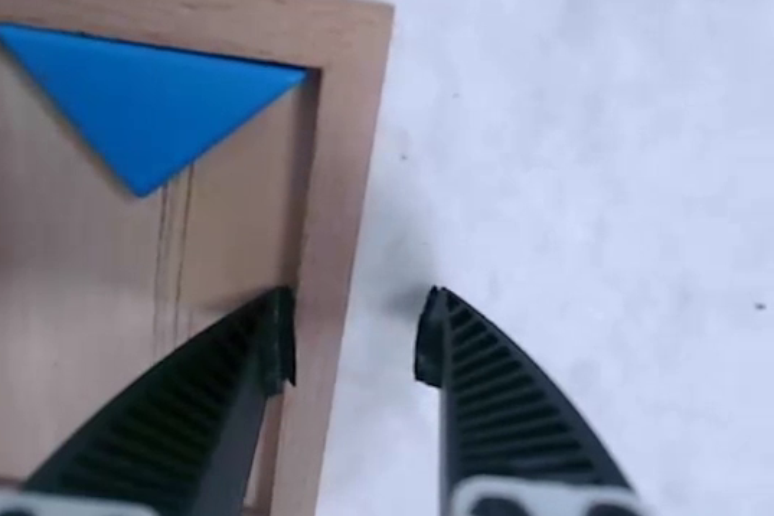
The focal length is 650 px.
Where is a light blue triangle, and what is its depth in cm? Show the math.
Pixel: (150, 107)
Edges: (128, 186), (149, 46)
Size in pixels = √((149 − 128)² + (186 − 46)²) = 142 px
Physical size ≈ 2.4 cm
Depth = focal length × physical size ÷ size in pixels = 650 × 2.4 ÷ 142 = 11.0 cm
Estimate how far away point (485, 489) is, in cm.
7.6
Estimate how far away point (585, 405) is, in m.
0.130
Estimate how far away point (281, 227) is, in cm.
11.6
